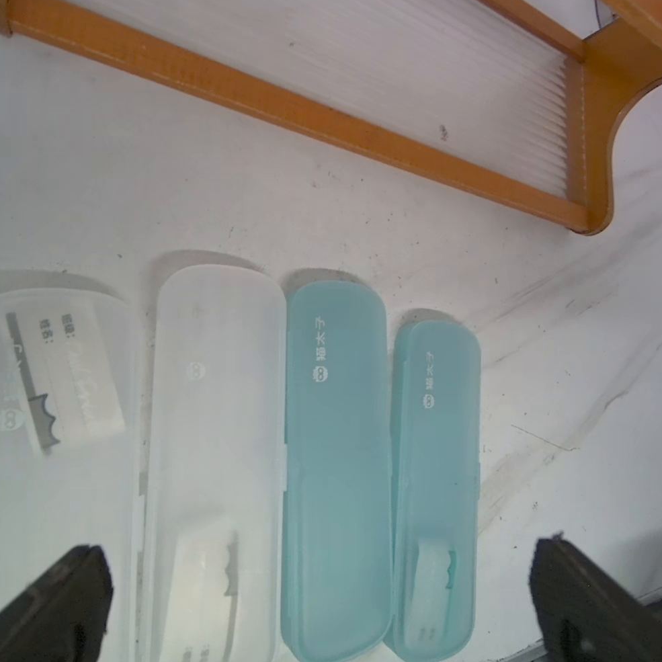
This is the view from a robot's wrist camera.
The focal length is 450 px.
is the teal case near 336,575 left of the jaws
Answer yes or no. No.
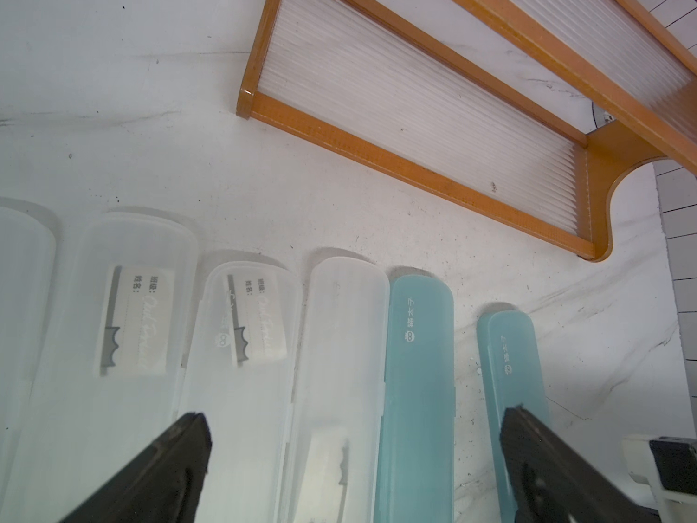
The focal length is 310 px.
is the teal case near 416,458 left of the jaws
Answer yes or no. No.
